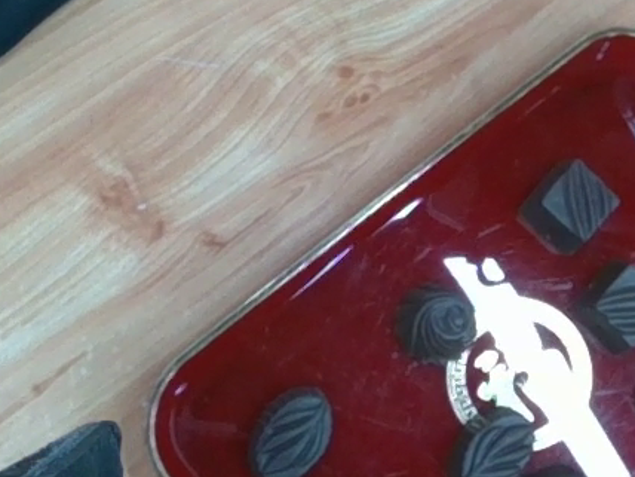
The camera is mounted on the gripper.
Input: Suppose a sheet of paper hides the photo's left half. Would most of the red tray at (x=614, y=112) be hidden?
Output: no
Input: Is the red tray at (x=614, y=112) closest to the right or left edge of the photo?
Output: right
